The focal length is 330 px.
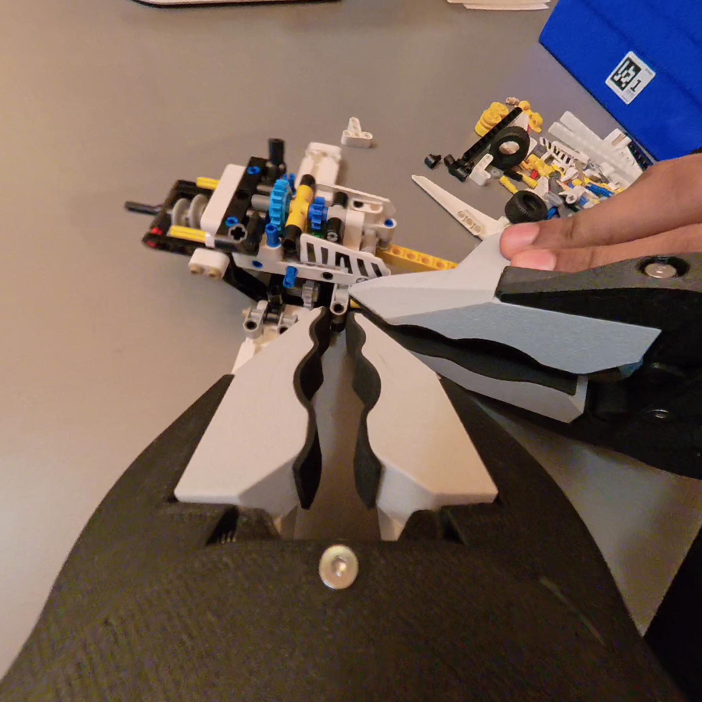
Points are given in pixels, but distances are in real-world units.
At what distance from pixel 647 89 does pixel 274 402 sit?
1.691 ft

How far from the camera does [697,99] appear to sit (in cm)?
32.0

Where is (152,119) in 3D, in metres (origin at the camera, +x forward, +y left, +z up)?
(0.210, 0.132, 0.153)

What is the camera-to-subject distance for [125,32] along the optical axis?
236 mm

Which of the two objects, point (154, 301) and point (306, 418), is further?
point (154, 301)

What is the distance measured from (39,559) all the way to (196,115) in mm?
260

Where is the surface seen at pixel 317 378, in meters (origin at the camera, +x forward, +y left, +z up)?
(0.100, 0.010, -0.008)

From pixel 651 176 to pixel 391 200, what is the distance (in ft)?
0.52

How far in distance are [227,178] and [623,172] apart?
15.25 inches

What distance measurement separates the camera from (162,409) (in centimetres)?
14.7

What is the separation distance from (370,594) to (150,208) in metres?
0.19

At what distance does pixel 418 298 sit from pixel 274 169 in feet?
0.29

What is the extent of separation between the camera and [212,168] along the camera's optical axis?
207 mm

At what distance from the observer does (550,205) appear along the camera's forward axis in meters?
0.28

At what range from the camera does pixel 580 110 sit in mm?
373

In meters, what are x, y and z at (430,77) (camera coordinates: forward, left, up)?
(0.321, -0.078, 0.271)

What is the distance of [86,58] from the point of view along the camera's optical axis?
0.22 m

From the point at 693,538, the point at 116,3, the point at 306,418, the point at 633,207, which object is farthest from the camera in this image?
the point at 116,3

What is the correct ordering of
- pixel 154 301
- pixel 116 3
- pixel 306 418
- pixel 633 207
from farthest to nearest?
pixel 116 3
pixel 154 301
pixel 633 207
pixel 306 418

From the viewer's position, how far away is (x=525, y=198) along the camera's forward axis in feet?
0.86

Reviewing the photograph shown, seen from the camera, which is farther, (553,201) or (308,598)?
(553,201)

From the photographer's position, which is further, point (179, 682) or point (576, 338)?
point (576, 338)

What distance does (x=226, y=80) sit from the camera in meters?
0.24
